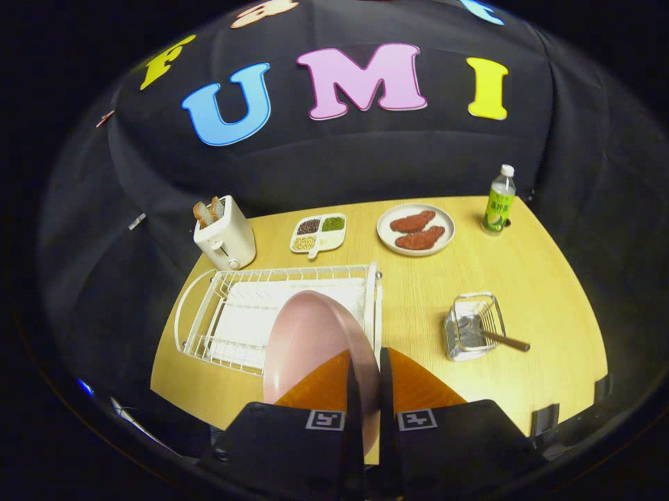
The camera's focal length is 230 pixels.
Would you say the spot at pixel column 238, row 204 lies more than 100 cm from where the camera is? no
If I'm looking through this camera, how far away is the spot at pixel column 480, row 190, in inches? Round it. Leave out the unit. 28
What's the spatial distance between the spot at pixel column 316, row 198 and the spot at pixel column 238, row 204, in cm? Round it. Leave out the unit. 30
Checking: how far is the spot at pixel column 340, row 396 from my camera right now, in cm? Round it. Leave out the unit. 8
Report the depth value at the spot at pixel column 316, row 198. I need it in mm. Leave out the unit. 771
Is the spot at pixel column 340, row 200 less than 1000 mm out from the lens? yes
